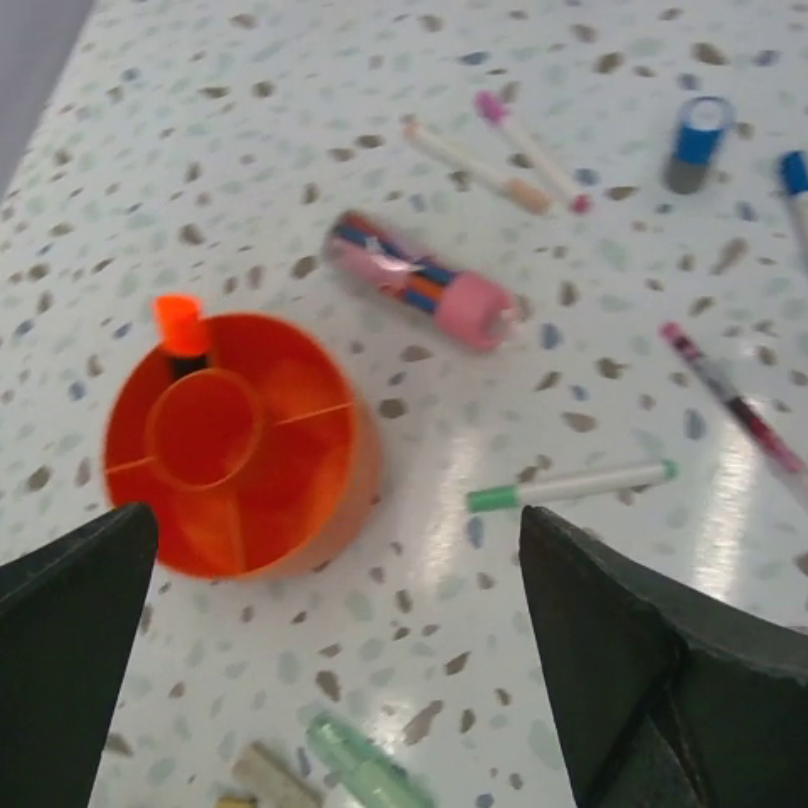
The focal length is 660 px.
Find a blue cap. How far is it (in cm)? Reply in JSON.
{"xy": [795, 172], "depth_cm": 40.9}
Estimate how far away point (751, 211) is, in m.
0.420
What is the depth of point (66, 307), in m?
0.523
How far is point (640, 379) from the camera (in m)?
0.407
